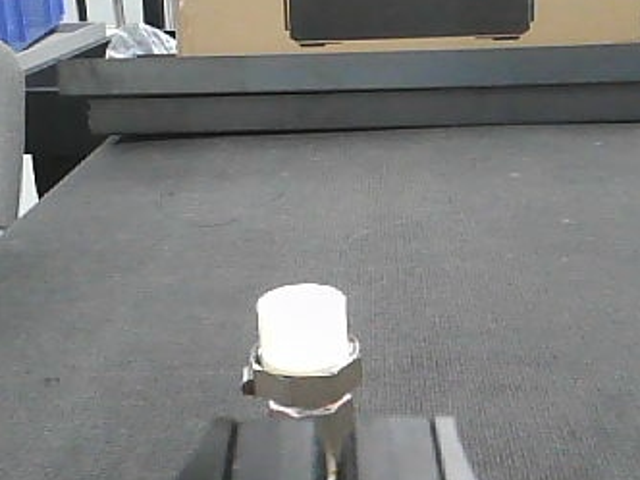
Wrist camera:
Which of these two is further from the camera: the spot at (610,6), the similar fitting at (303,353)? The spot at (610,6).
the depth at the spot at (351,141) in cm? Around 90.3 centimetres.
Compare the depth of the spot at (130,270) and the spot at (392,459); which is closer to the camera? The spot at (392,459).
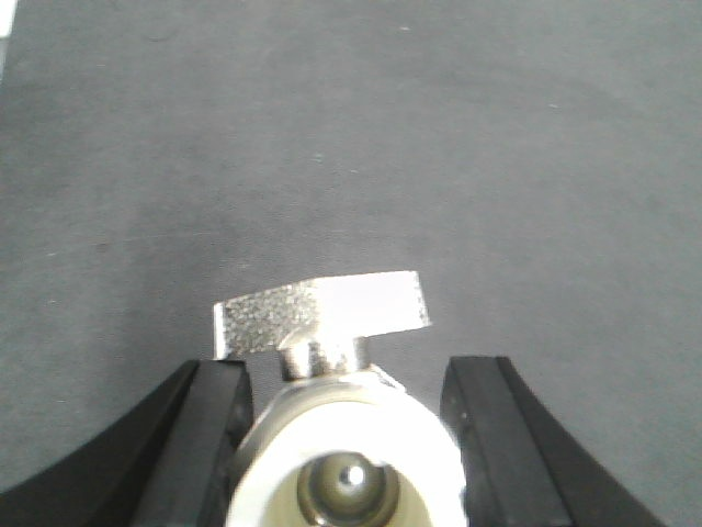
Which of these two is further from the camera: the belt at (351,132), the silvery valve at (330,311)? The belt.
the depth at the spot at (221,119) in cm? Around 47.8 centimetres.
Compare the depth of the spot at (518,478) and the spot at (227,355); which is closer to the camera? The spot at (518,478).
